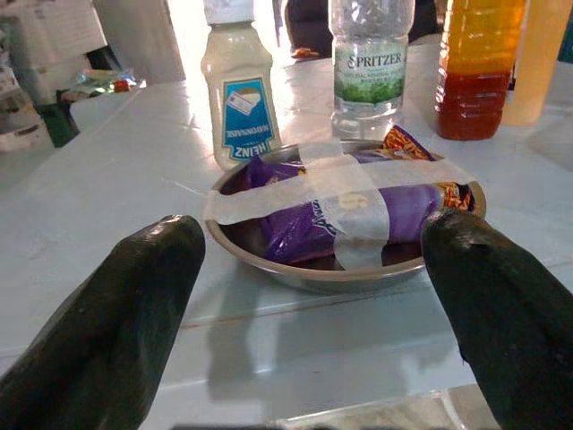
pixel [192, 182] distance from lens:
33.7 centimetres.
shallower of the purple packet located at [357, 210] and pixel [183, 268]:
Pixel [183, 268].
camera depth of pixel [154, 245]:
7.6 centimetres.
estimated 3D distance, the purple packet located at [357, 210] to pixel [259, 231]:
5.4 centimetres.
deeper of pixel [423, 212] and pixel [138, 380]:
Pixel [423, 212].
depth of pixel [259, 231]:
20.0 centimetres.
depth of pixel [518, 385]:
6.4 centimetres.
